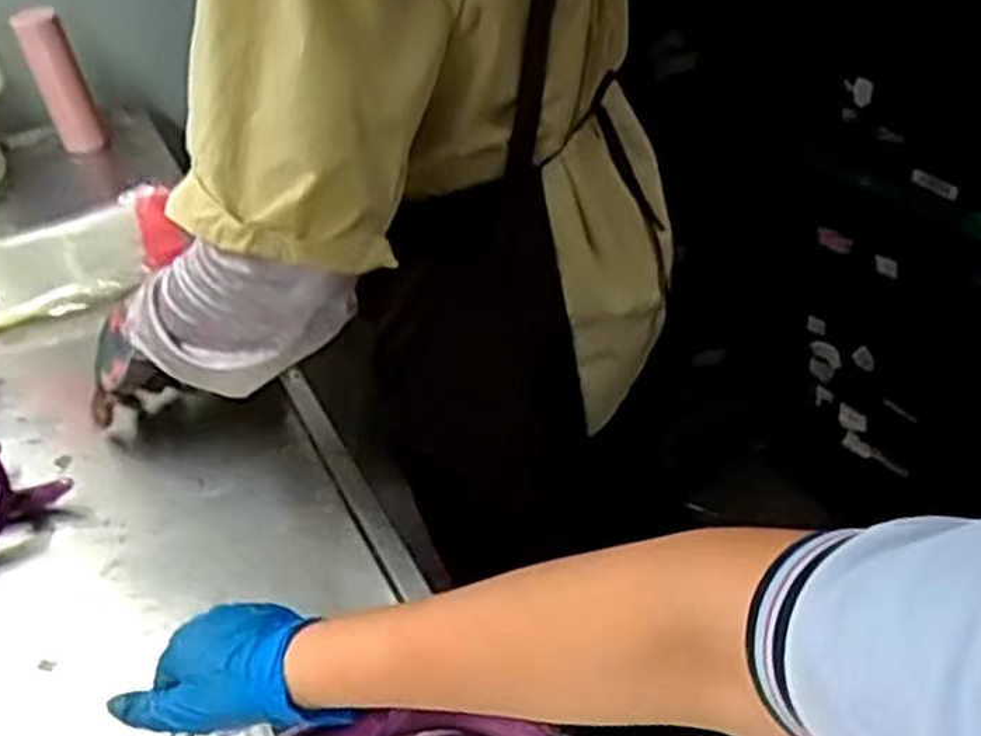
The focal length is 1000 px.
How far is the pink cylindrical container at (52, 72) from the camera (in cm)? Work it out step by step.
Edges: (29, 8), (91, 155)
Real size ~ 20.6 cm
Size in pixels = sqrt((91 - 29)**2 + (155 - 8)**2) = 160 px
Depth = focal length * real size / size in pixels = 1000 * 20.6 / 160 = 128.8 cm
